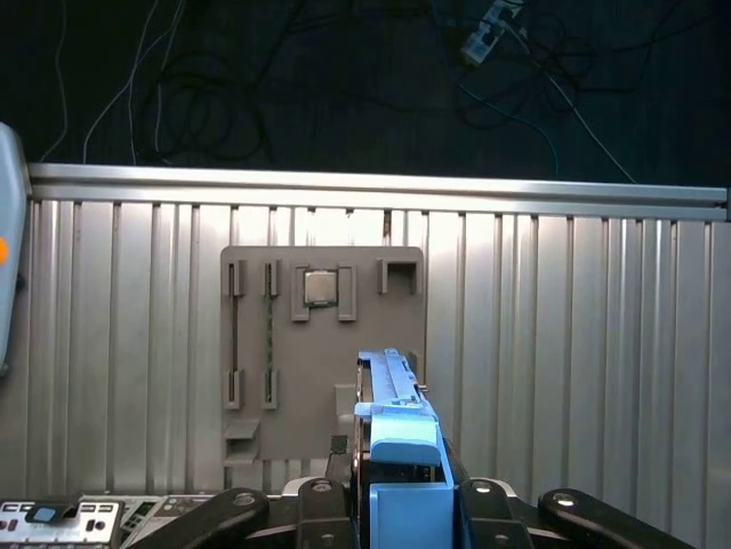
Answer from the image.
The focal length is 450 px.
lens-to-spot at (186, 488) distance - 46.4 cm
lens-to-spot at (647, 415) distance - 49.3 cm
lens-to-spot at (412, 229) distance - 48.1 cm
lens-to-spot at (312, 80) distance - 129.1 cm
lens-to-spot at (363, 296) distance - 46.5 cm
